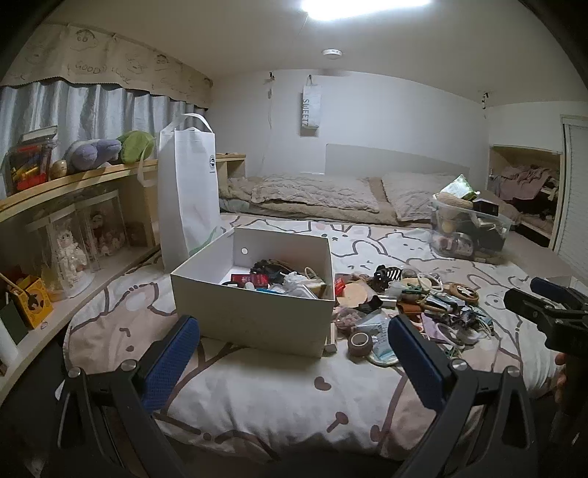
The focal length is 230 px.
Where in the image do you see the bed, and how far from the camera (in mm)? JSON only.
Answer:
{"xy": [279, 397], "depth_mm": 264}

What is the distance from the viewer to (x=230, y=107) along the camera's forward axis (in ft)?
4.39

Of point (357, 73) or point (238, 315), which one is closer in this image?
point (238, 315)

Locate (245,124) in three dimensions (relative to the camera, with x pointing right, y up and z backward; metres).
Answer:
(-0.321, 0.899, -1.387)

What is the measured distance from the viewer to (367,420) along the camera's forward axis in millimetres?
228

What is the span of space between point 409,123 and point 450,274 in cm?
120.5

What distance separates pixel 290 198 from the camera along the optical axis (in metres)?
1.11

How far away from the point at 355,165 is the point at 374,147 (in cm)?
18.6

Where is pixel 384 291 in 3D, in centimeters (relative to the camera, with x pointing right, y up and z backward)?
(22.1, -9.4, -49.9)

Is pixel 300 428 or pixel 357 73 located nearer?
pixel 300 428

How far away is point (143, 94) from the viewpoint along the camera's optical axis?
71.5cm

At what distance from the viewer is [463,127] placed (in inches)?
45.41

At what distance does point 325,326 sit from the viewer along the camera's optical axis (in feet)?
1.04

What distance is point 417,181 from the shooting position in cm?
119.8

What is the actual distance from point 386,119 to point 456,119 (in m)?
0.63

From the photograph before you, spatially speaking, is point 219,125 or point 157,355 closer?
point 157,355

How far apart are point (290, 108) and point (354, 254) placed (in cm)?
115.6

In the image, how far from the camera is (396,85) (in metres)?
1.13
